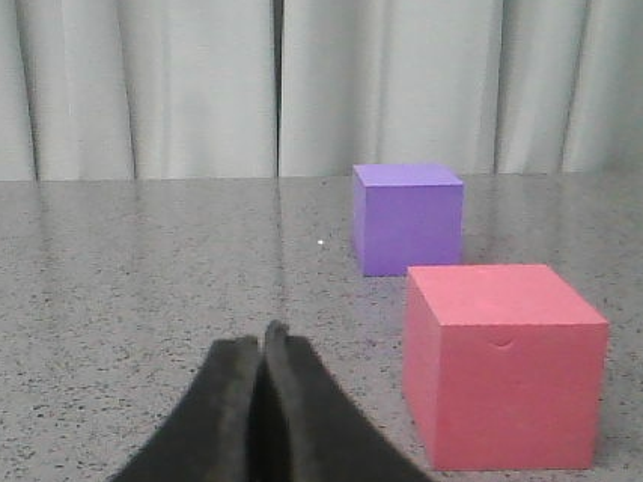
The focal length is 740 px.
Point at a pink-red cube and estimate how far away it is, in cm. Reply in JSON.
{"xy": [506, 342], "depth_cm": 26.5}
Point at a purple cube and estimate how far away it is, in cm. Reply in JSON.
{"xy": [405, 202], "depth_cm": 45.6}
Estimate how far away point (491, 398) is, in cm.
27.1
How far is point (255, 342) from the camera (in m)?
0.12
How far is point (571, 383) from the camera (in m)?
0.27
